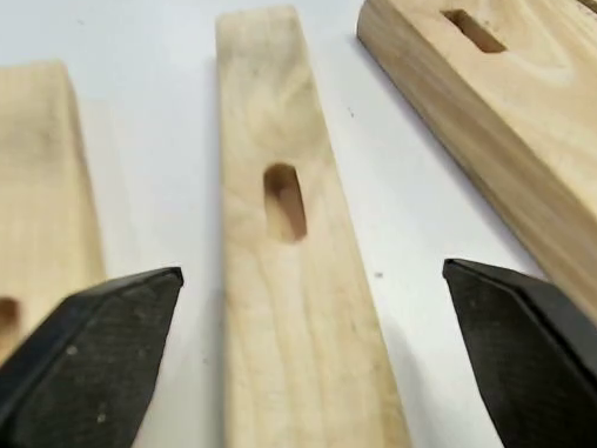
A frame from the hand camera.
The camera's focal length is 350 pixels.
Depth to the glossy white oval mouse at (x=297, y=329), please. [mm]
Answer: I can't see the glossy white oval mouse here.
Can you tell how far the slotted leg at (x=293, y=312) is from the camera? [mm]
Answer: 97 mm.
